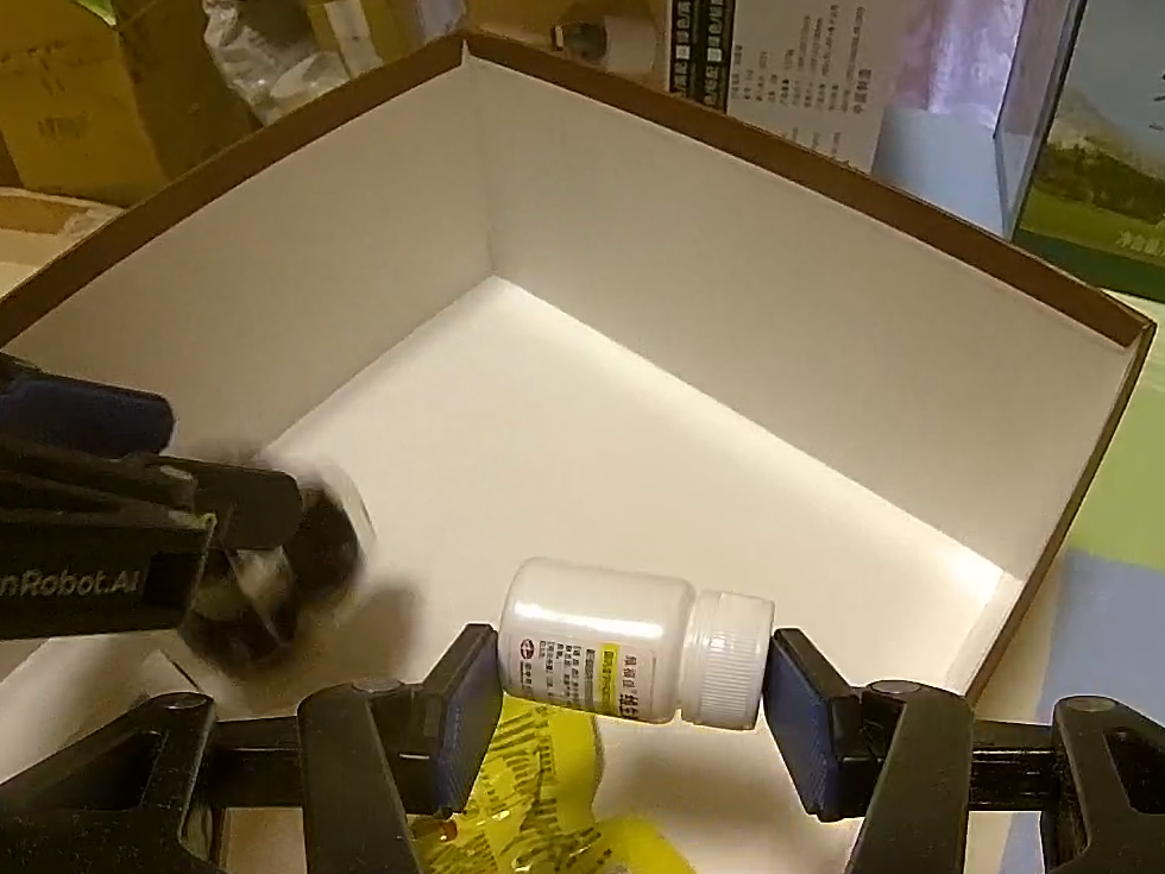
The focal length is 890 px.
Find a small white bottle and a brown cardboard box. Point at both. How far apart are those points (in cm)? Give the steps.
Small white bottle: pixel (599, 640), depth ~ 12.9 cm
Brown cardboard box: pixel (104, 108), depth ~ 78.4 cm
Gap in the image plane ~ 67.9 cm
Depth gap = 78.4 - 12.9 = 65.5 cm
Total distance = sqrt(gap in the image plane**2 + depth gap**2) = sqrt(67.9**2 + 65.5**2) = 94.3 cm
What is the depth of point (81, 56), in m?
0.734
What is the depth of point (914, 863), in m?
0.062
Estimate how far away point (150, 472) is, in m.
0.134
